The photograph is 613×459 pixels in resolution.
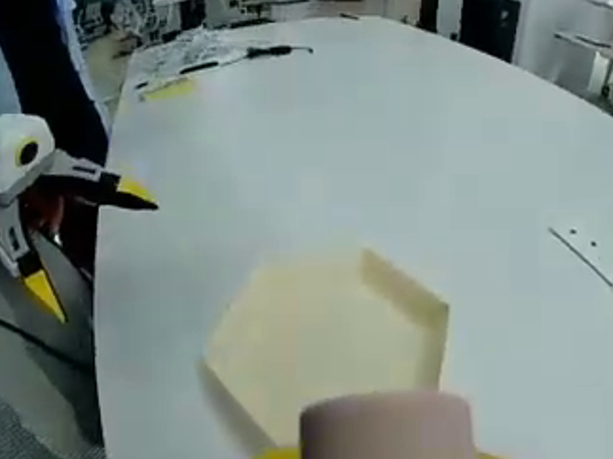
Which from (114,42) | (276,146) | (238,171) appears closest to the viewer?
(238,171)

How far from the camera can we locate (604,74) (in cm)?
274.2

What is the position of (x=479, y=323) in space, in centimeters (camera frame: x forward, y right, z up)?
(36.3, 17.0, -9.3)

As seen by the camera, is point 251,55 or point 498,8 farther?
point 498,8

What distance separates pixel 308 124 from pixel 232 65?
0.54m

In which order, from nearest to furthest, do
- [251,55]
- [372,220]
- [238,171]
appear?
[372,220] → [238,171] → [251,55]

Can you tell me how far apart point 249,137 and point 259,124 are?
59mm

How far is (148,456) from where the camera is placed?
11.11 inches

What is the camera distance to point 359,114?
765 millimetres

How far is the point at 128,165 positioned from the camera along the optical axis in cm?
67.6

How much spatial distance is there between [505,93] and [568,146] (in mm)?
291

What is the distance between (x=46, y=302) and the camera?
282mm

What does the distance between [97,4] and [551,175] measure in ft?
24.13

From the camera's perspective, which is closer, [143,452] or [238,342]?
[143,452]

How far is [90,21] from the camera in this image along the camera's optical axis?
5.54 meters

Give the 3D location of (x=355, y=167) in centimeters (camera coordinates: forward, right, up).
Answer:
(60.2, 7.3, 9.4)

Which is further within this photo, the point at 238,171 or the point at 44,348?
the point at 238,171

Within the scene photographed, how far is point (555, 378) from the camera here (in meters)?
0.30

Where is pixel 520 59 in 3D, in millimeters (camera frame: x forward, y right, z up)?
(2445, 1491, 1300)

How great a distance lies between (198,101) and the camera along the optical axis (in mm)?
897

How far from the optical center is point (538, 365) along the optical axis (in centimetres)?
31.6

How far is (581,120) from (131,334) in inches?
39.68

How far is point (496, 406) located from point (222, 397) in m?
0.24
